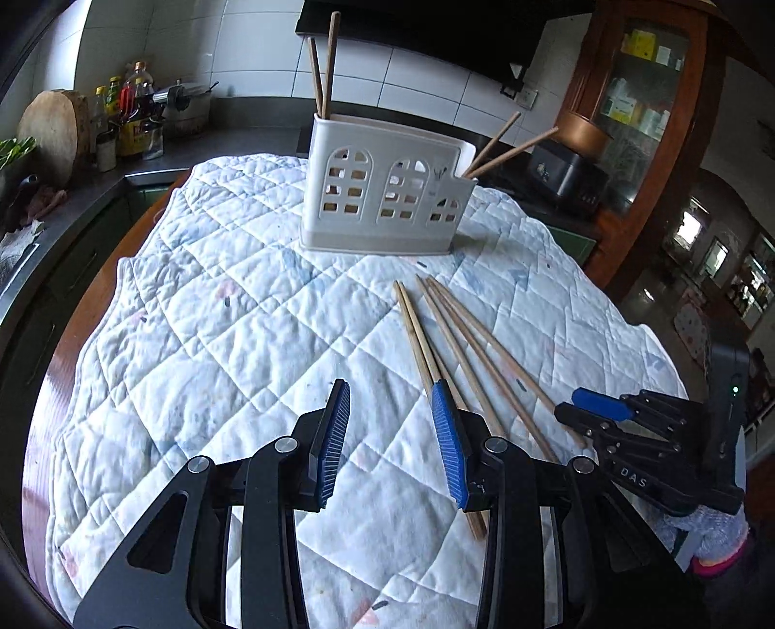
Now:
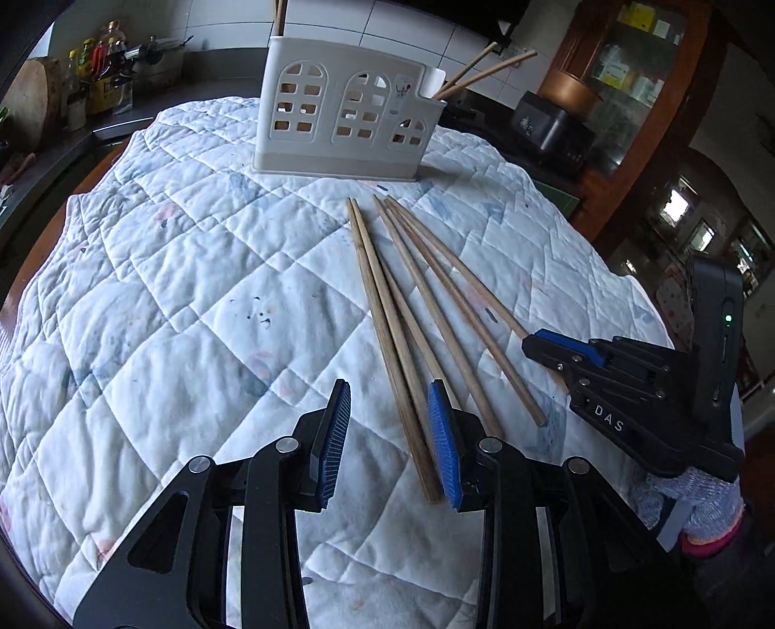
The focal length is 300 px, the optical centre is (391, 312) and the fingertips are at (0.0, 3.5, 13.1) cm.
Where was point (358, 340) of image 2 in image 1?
[417, 417]
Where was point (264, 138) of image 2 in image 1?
[314, 218]
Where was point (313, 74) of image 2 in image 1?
[359, 160]
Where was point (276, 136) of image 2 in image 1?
[325, 217]
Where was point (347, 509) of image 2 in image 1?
[415, 548]
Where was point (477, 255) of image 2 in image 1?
[508, 329]
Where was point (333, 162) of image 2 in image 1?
[376, 241]
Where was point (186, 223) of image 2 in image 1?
[249, 303]
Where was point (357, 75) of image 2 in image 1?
[400, 161]
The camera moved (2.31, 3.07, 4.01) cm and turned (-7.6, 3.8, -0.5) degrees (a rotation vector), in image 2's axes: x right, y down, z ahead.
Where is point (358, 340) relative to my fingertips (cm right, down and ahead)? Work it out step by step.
In image 1: (417, 417)
Lens distortion: small
Corrected for the turn = (417, 417) rotated by (7.6, -3.8, 0.5) degrees = (396, 374)
Shift in x = 396 − 358 = 38 px
Pixels from centre = 396 − 391 = 5 px
Depth = (focal length × move right − pixels from centre × move ahead) ÷ shift = (300 × 2.31 − 5 × 4.01) ÷ 38 = (693 − 20.05) ÷ 38 = 672.95 ÷ 38 = 17.7 cm
Right of the camera = (x − centre x) × depth ÷ focal length = (358 − 391) × 17.7 ÷ 300 = -1.9 cm
Down from the camera = (y − centre y) × depth ÷ focal length = (340 − 312) × 17.7 ÷ 300 = 1.7 cm
From the fingertips = (right, down, depth) − fingertips = (-1.9, 1.7, 17.7) − (0.0, 3.5, 13.1) = (-1.9, -1.8, 4.6) cm
Between the fingers? no
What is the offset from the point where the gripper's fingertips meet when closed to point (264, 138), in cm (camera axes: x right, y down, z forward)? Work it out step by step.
In image 1: (314, 218)
Lens distortion: too large to triangulate
Depth ≈ 23.3 cm
Right of the camera ≈ -12.1 cm
Down from the camera ≈ -16.7 cm
From the fingertips = (right, down, depth) − fingertips = (-12.1, -16.7, 23.3) − (0.0, 3.5, 13.1) = (-12.1, -20.2, 10.2) cm
Between the fingers? no
